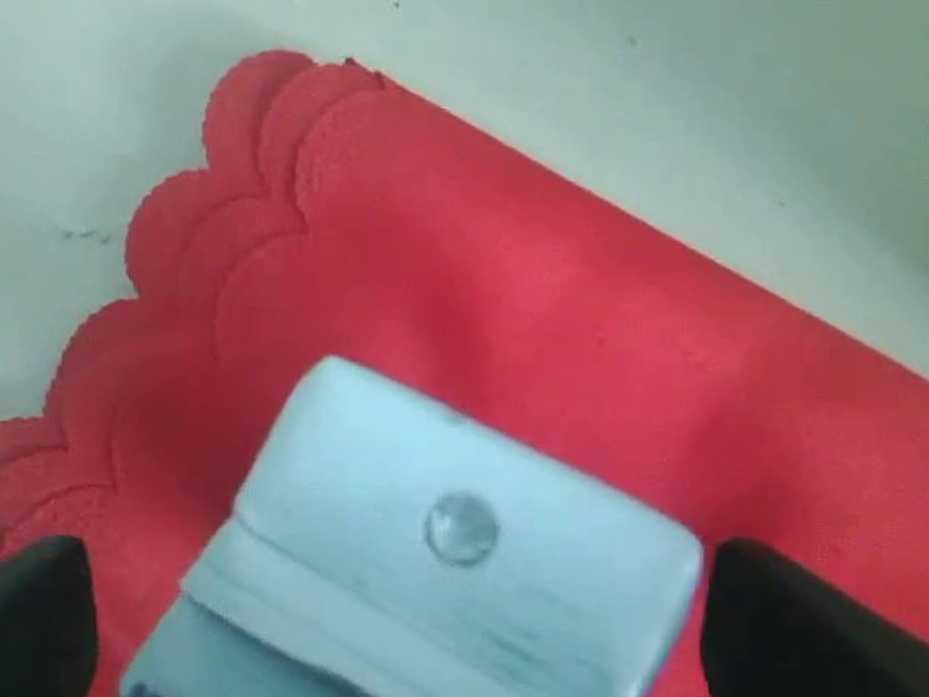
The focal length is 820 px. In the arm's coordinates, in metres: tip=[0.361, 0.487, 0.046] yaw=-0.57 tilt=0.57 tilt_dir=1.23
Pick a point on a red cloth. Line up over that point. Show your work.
Red cloth: pixel (355, 224)
Where the gripper would land: (393, 586)
Gap right in the image ~ -0.017 m
Gap up in the image ~ 0.076 m
Image right, in the arm's axes = (cos(yaw), sin(yaw)) = (cos(-0.57), sin(-0.57)) = (0.842, -0.540)
Image up, in the arm's axes = (-sin(yaw), cos(yaw)) = (0.540, 0.842)
Move = gap right * image right + gap up * image up = -0.017 * (0.842, -0.540) + 0.076 * (0.540, 0.842) = (0.027, 0.073) m
Target = tip + move = (0.361, 0.487) + (0.027, 0.073) = (0.388, 0.560) m
Distance to move = sqrt(0.027**2 + 0.073**2) = 0.078 m
Lined up before the move (within 0.02 m)? 0.078 >= 0.02, so no
